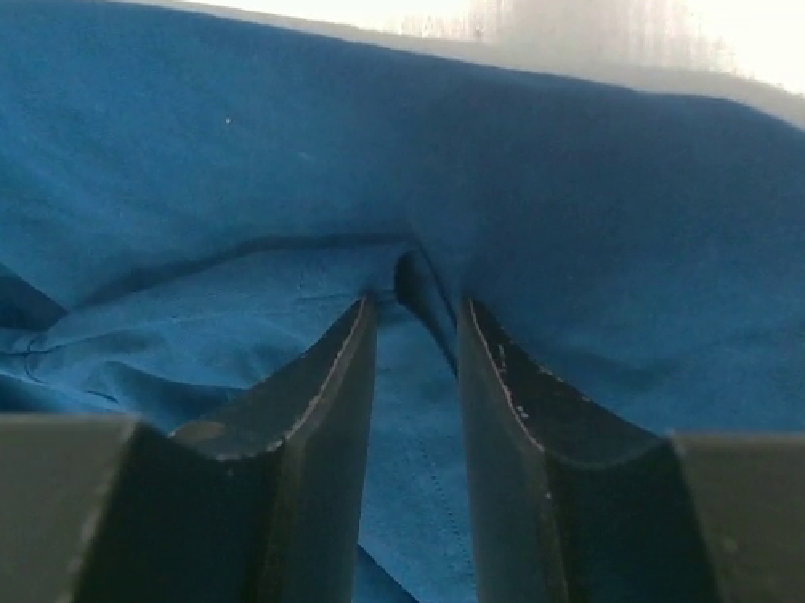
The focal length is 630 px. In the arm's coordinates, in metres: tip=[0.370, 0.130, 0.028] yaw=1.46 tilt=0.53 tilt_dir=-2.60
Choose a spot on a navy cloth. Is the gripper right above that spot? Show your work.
Navy cloth: pixel (153, 194)
Where the gripper would land: (411, 324)
Gap right in the image: about -0.073 m
Gap up in the image: about 0.022 m
Image right, in the arm's axes = (cos(yaw), sin(yaw)) = (cos(1.46), sin(1.46)) = (0.111, 0.994)
Image up, in the arm's axes = (-sin(yaw), cos(yaw)) = (-0.994, 0.111)
Move = gap right * image right + gap up * image up = -0.073 * (0.111, 0.994) + 0.022 * (-0.994, 0.111) = (-0.030, -0.070) m
New position = tip + move = (0.370, 0.130) + (-0.030, -0.070) = (0.340, 0.060) m
Length of the move = sqrt((-0.030)^2 + (-0.070)^2) = 0.076 m
Lined up (within 0.02 m)? 0.076 >= 0.02, so no
